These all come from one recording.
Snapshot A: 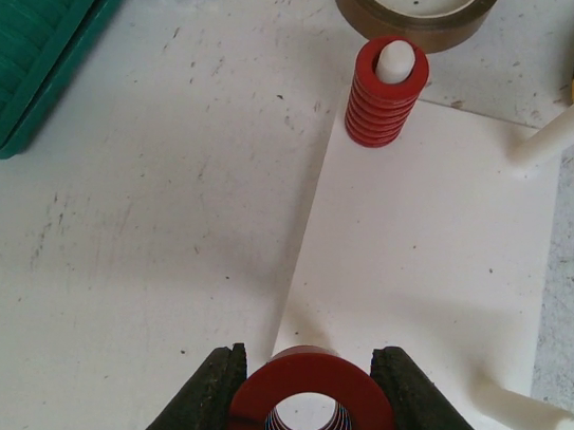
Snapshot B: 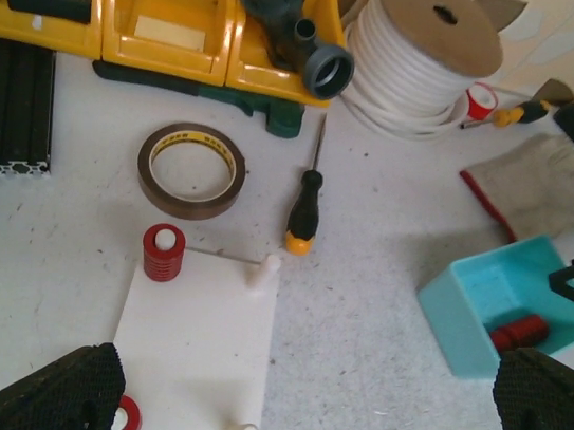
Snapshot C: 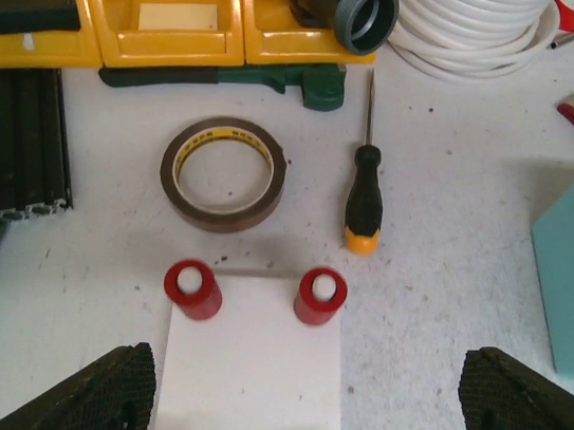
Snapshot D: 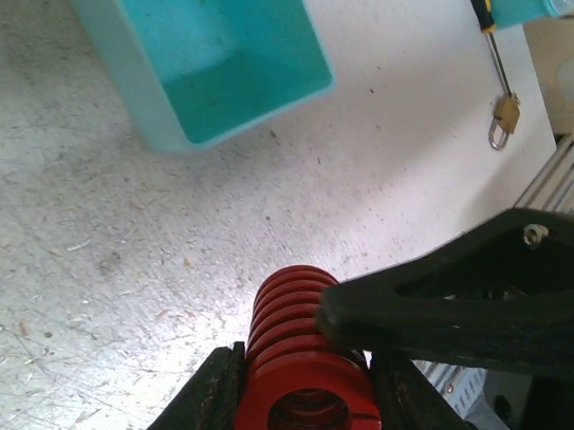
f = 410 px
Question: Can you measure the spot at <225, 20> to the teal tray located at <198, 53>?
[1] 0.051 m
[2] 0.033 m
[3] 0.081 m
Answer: 2

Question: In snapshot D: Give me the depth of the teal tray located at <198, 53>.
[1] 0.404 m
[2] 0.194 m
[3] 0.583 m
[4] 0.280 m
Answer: 4

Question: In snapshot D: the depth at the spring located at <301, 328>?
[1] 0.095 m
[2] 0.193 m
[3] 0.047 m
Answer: 1

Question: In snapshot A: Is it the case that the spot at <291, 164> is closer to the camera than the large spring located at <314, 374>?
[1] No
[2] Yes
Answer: 1

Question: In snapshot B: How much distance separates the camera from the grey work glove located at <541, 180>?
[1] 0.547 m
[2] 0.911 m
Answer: 1

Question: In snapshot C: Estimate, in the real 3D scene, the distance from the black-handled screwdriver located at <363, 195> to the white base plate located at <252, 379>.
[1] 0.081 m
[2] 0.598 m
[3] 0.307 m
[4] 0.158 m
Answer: 4

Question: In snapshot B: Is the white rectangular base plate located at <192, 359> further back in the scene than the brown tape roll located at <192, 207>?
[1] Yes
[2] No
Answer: 2

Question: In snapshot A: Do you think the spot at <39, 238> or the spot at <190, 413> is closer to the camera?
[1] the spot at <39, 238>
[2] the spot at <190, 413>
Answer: 2

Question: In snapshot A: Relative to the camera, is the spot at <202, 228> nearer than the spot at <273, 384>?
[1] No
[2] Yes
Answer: 1

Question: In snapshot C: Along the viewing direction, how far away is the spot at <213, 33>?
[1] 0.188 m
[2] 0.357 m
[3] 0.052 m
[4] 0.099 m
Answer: 2

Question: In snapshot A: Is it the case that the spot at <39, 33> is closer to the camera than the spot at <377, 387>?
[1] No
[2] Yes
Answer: 1

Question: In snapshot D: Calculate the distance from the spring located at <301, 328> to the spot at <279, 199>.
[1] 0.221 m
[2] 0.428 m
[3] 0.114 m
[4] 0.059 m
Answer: 1

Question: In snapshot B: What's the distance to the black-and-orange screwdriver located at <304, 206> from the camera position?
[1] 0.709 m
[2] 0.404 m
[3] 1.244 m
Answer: 2

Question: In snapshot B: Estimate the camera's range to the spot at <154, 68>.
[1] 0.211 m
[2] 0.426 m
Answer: 2

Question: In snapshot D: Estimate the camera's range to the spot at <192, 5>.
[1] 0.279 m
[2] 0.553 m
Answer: 1

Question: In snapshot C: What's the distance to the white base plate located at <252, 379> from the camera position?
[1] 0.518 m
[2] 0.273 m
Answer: 2

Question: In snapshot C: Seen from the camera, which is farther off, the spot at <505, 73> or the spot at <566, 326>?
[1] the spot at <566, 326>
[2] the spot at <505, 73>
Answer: 2

